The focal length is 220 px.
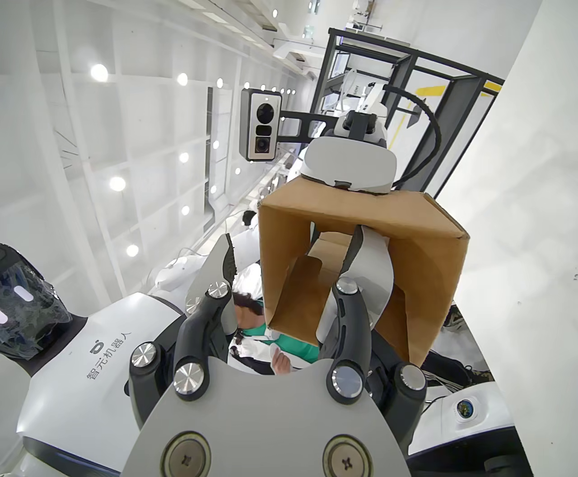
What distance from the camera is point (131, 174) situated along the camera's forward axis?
11.113 ft

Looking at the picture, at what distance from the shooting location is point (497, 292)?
0.290m

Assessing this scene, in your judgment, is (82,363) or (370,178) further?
(82,363)

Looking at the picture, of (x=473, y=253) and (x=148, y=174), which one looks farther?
(x=148, y=174)

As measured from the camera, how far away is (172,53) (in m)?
3.201

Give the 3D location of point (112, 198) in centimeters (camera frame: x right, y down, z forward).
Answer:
(-236.3, -63.3, 329.5)

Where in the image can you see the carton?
[279,252]

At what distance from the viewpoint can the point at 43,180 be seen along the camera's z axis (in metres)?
2.230

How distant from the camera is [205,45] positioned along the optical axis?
12.027 ft

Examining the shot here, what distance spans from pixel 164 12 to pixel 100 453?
4.505 m

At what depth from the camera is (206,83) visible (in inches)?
157.85

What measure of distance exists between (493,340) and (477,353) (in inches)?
35.00

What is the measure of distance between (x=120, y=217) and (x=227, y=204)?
284.0 cm

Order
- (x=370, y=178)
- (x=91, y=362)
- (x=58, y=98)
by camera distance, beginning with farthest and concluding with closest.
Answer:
(x=58, y=98), (x=91, y=362), (x=370, y=178)

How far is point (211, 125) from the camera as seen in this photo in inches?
180.69

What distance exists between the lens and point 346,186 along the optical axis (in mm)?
135

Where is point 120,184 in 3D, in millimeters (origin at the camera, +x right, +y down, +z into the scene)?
(-2259, -841, 3306)

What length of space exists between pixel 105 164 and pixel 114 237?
1.192m
